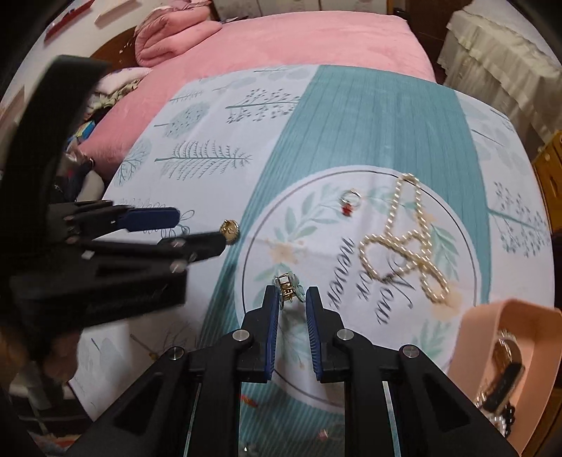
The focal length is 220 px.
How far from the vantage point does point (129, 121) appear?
2.056 feet

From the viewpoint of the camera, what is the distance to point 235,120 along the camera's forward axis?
0.242 meters

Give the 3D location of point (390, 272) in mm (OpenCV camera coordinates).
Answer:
(75, 23, 148)

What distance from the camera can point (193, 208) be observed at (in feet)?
0.661

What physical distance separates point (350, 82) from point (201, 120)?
22.4 cm

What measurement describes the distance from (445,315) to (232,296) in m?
0.170

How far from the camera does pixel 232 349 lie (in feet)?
0.231

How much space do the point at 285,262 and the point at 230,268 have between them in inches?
1.80

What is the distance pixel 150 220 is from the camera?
152 mm

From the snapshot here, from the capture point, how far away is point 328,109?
0.220 m

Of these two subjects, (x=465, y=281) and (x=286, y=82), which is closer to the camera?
(x=465, y=281)

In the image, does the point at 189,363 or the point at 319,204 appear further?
the point at 319,204

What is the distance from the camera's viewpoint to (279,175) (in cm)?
19.5

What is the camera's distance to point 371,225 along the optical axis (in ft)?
0.535

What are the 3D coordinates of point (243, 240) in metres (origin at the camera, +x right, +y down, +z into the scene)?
(-0.039, -0.001, 0.178)

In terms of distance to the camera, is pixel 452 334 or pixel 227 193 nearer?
pixel 452 334

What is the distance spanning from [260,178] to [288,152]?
0.131ft

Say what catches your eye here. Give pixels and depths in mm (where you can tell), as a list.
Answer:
- pearl necklace (404,242)
- pink jewelry box (505,354)
- red stone (349,201): 173 mm
